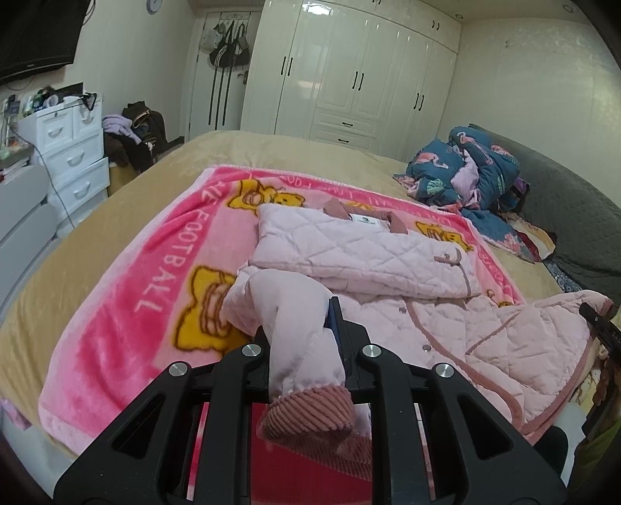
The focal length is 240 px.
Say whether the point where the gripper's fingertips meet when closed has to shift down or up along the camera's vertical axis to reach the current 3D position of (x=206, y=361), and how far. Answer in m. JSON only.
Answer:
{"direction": "down", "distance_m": 0.113}

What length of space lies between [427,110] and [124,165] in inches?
125.48

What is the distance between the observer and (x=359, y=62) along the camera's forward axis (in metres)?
2.04

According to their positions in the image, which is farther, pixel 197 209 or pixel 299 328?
pixel 197 209

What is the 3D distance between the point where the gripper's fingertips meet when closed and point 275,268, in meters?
0.26

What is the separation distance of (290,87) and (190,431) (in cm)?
279.1

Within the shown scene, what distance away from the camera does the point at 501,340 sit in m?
0.33

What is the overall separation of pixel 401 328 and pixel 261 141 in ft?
4.52

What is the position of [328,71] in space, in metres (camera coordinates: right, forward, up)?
(0.196, 2.100, 1.921)

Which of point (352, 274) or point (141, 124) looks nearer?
point (352, 274)

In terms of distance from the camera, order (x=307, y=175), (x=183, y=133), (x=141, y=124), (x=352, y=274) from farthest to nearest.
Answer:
(x=183, y=133) → (x=141, y=124) → (x=307, y=175) → (x=352, y=274)

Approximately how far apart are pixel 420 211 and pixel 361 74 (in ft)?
7.19

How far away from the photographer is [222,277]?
0.39m

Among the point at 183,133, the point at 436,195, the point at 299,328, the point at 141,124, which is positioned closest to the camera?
the point at 299,328

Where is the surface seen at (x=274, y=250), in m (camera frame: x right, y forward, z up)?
(-0.059, 0.394, -0.005)

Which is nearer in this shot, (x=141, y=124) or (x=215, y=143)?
(x=215, y=143)

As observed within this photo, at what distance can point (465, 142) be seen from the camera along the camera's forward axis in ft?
3.72

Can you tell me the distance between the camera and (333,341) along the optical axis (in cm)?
8.6

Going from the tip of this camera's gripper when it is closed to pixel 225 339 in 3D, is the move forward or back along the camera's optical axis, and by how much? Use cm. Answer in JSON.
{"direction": "forward", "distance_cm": 17.0}

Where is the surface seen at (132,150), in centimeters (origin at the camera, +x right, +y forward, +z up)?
(-119.4, 118.1, 64.8)

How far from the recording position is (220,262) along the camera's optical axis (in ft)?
1.38

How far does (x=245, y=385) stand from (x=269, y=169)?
87.2cm

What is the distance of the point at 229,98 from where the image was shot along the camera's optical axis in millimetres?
2647

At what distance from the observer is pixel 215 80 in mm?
2460

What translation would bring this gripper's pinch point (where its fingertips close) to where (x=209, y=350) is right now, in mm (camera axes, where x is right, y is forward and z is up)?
(-134, 148, -103)

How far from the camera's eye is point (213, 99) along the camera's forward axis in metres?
2.62

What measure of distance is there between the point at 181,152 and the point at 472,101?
2.87 m
